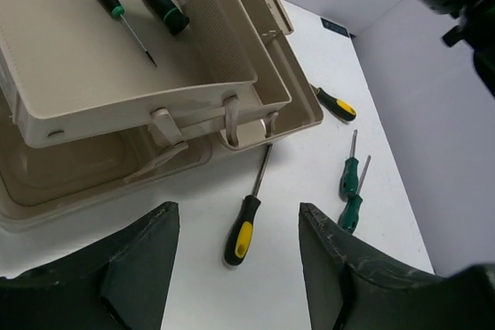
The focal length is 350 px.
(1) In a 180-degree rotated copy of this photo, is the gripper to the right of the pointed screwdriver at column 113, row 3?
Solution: no
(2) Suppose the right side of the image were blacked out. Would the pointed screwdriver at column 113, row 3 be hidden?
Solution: no
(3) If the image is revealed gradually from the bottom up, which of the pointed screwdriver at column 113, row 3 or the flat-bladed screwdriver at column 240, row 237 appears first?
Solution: the flat-bladed screwdriver
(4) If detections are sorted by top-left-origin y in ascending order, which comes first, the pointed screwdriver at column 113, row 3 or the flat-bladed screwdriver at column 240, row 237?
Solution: the pointed screwdriver
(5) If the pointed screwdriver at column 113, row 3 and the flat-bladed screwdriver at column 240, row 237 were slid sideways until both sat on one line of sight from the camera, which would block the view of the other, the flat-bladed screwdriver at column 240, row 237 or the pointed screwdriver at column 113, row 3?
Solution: the pointed screwdriver
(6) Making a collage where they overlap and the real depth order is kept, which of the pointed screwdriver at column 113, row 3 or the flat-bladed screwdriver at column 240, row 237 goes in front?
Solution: the pointed screwdriver
